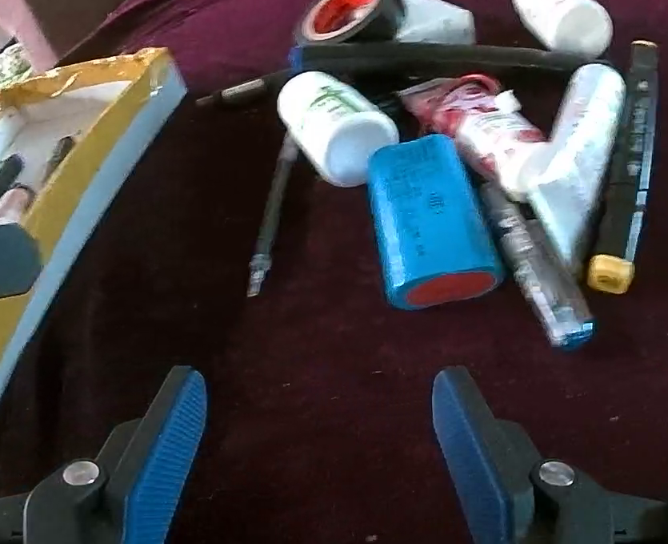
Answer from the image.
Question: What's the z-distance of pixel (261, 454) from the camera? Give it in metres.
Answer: 0.144 m.

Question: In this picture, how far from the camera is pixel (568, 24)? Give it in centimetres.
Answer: 19.3 cm.

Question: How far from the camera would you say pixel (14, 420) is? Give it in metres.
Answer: 0.170 m.

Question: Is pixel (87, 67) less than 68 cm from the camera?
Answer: Yep.

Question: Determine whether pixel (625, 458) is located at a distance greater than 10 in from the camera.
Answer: Nope.

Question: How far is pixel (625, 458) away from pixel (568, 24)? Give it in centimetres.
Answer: 18.8 cm.

